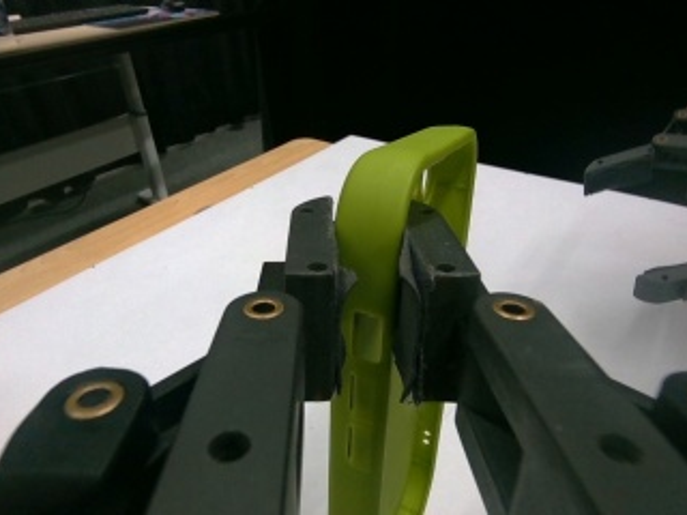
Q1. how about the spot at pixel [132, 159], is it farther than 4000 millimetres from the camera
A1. No

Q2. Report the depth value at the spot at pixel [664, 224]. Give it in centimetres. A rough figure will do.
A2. I'd estimate 45 centimetres.

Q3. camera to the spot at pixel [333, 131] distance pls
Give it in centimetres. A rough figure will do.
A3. Maybe 160 centimetres.

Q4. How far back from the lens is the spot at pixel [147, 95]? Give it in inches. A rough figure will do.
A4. About 85 inches from the camera.

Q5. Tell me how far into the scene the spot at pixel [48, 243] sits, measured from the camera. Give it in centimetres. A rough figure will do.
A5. 171 centimetres, roughly.

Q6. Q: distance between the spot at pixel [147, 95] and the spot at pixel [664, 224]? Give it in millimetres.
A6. Approximately 2222 millimetres.

